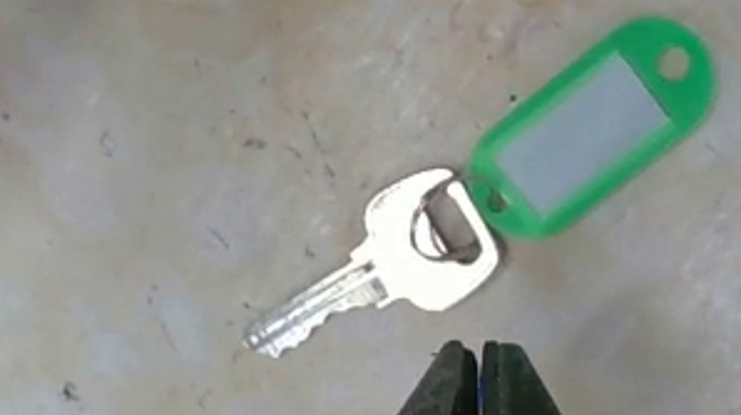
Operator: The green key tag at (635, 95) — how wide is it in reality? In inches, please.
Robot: ~0.9 inches
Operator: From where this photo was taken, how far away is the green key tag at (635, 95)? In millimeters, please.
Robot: ~172 millimeters
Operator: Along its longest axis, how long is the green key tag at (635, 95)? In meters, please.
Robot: ~0.049 meters
